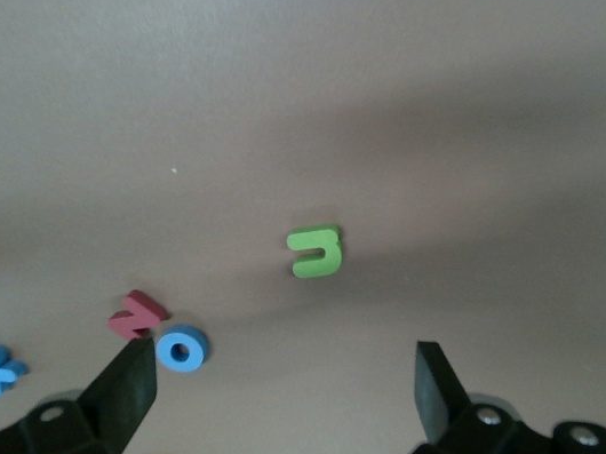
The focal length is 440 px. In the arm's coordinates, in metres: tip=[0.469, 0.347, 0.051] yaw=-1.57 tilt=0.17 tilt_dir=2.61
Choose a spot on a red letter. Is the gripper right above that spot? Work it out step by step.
Red letter: pixel (136, 316)
Where the gripper would land: (306, 278)
Error right in the image ≈ -0.087 m
Error up in the image ≈ -0.020 m
Image right, in the arm's axes = (cos(yaw), sin(yaw)) = (cos(-1.57), sin(-1.57)) = (0.001, -1.000)
Image up, in the arm's axes = (-sin(yaw), cos(yaw)) = (1.000, 0.001)
Move = error right × image right + error up × image up = -0.087 × (0.001, -1.000) + (-0.020) × (1.000, 0.001) = (-0.020, 0.087) m
New position = tip + move = (0.469, 0.347) + (-0.020, 0.087) = (0.449, 0.434) m
Length of the move = √((-0.020)² + 0.087²) = 0.089 m
Lined up (within 0.02 m)? 0.089 ≥ 0.02, so no
